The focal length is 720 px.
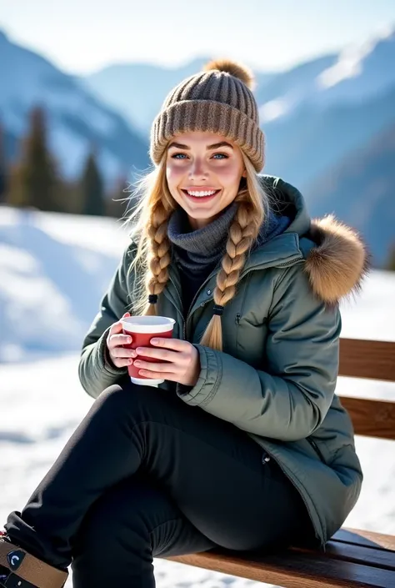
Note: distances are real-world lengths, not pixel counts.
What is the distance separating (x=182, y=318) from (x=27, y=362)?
5478mm

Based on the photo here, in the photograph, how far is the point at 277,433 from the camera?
2283 mm

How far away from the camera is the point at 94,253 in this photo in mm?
12367

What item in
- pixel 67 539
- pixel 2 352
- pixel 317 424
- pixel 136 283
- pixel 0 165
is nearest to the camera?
pixel 67 539

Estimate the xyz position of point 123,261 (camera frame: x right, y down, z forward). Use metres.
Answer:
(-0.30, -0.13, 2.91)

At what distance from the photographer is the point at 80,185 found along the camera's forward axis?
39.9 meters

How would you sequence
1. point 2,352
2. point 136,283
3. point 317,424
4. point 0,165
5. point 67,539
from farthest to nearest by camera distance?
point 0,165, point 2,352, point 136,283, point 317,424, point 67,539

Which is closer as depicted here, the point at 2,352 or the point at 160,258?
the point at 160,258

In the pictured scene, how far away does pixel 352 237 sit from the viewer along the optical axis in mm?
2570

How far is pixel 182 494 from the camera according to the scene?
7.20 ft

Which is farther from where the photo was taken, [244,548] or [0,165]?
[0,165]

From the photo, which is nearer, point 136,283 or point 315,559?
point 315,559

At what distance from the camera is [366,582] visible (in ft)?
6.91

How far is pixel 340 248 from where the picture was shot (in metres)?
2.47

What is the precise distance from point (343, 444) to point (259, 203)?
2.94ft

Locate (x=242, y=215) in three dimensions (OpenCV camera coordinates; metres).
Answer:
(0.16, -0.28, 2.56)

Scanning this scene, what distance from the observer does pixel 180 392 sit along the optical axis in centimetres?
221

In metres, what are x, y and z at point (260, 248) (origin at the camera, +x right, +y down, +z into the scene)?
(0.22, -0.16, 2.48)

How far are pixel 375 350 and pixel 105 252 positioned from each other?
990 centimetres

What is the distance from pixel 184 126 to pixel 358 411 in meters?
1.43

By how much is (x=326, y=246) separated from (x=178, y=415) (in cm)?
77

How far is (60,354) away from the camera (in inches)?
329

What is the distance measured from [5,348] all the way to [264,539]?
20.9 ft
